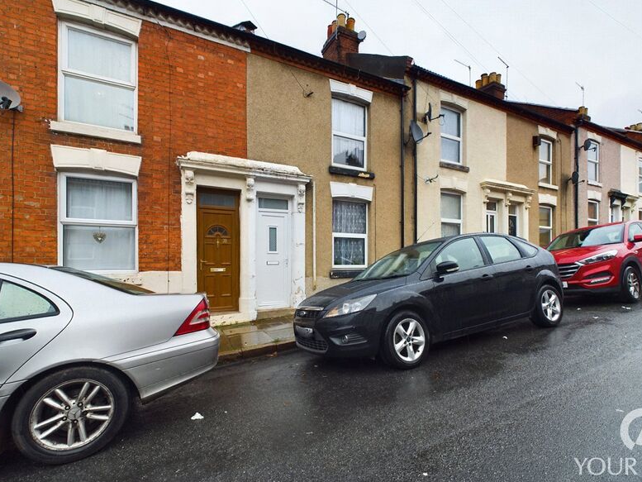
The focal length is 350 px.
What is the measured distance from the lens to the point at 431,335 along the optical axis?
13.8ft

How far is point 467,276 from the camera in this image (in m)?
4.55

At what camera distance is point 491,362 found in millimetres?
4057

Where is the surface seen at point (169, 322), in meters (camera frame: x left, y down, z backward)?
(1.30, 0.70, -3.01)

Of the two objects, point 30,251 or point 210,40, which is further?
point 210,40

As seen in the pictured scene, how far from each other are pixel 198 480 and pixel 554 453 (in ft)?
7.81

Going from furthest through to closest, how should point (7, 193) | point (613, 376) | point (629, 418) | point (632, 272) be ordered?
point (632, 272) > point (7, 193) > point (613, 376) > point (629, 418)

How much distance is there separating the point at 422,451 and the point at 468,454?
31cm

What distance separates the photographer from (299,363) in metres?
4.55

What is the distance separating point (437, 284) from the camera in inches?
170

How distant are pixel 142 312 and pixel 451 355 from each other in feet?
11.8

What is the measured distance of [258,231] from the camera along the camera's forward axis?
281 inches

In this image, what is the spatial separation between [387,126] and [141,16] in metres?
5.66

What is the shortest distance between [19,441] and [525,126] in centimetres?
1405

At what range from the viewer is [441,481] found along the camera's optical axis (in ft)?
6.95

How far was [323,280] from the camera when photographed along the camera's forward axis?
775 centimetres

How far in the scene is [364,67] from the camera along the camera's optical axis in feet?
30.2

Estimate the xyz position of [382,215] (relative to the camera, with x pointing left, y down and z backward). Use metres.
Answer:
(-1.53, -0.64, -8.57)

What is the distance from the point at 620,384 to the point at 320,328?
3.02 metres

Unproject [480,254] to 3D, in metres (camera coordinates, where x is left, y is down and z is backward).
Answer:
(-2.30, 0.19, -4.92)

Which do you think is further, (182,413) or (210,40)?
(210,40)

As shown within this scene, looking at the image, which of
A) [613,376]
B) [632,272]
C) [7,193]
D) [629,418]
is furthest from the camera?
[632,272]

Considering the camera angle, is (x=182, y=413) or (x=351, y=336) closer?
(x=182, y=413)
